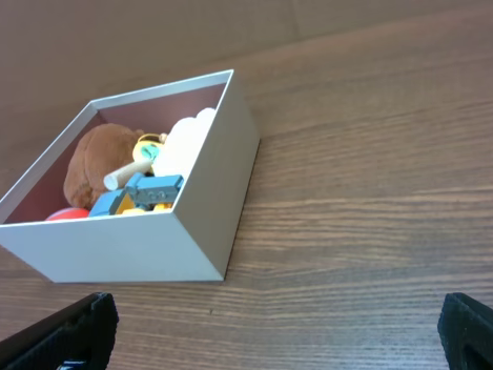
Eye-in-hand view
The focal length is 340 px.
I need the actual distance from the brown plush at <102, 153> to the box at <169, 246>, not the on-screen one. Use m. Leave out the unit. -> 0.147
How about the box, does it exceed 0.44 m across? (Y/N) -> N
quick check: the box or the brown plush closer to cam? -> box
